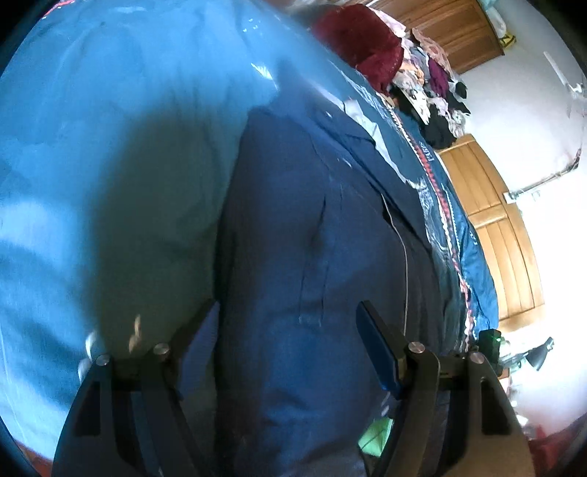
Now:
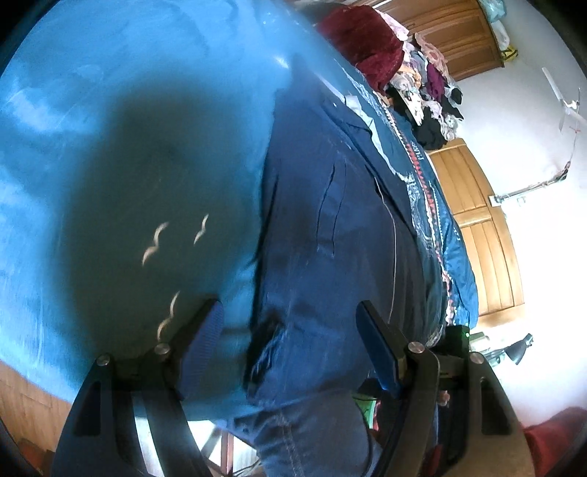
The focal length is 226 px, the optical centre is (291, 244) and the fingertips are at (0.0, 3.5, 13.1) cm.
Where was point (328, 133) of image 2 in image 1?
[321, 151]
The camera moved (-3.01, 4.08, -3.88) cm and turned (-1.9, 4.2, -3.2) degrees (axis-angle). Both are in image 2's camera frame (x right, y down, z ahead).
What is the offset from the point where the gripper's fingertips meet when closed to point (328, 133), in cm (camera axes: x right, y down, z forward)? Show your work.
In image 1: (321, 151)
Lens distortion: too large to triangulate
Depth by eye ≈ 29.8 cm
Right of the camera ≈ 5.4 cm
Down from the camera ≈ -16.3 cm
Offset = (right, down, depth) − fingertips = (5.4, -16.3, 29.8) − (0.0, 3.5, 13.1) = (5.4, -19.8, 16.7) cm
Between the fingers? no
